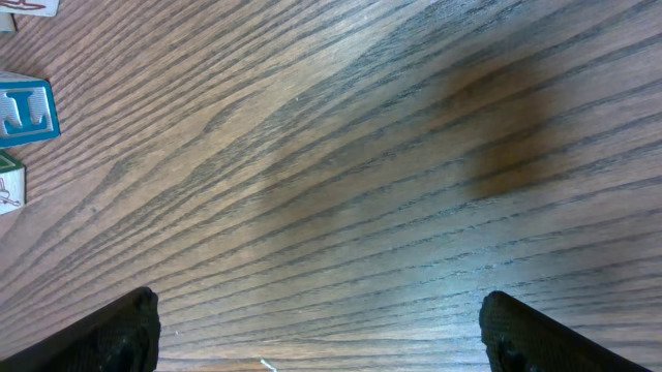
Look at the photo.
[request] After a vertical cut through the gripper's center, which piece, right or left, should I keep to hold on to the blue-marked cube at x=28, y=117?
[reply] Left.
[request] Pushing it toward the image centre, which direction does the stray cube at x=17, y=169 go: left or right?
[reply] Right.
[request] If the hand sits mid-frame, which side of it, left or right, has more room to spare because of the stray cube at x=17, y=169?
[reply] Right.
